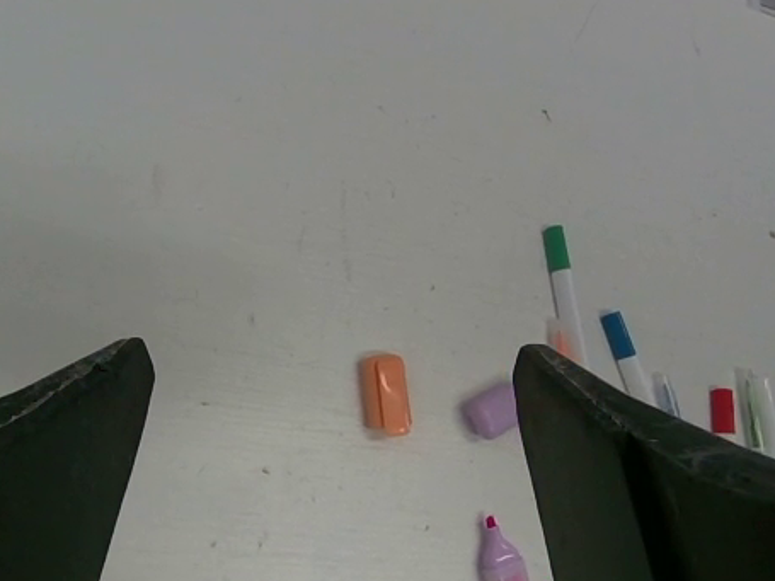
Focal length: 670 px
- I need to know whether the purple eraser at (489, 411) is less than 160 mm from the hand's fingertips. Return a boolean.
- false
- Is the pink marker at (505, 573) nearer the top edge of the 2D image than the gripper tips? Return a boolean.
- false
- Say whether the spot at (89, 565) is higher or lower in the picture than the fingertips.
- lower
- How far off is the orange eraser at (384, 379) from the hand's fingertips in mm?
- 221 mm
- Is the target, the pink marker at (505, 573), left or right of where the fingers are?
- right
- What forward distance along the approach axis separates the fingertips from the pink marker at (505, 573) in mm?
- 25 mm
